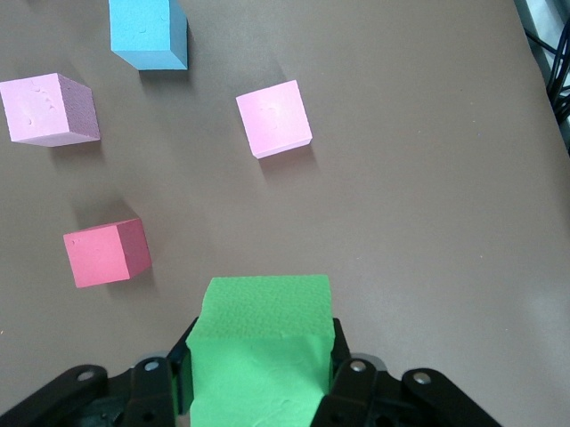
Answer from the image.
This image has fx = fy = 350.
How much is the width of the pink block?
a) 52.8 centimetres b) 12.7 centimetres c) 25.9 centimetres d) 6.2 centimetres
d
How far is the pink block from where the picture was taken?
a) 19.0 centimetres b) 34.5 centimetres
b
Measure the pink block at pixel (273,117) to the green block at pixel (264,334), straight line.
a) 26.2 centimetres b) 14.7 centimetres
a
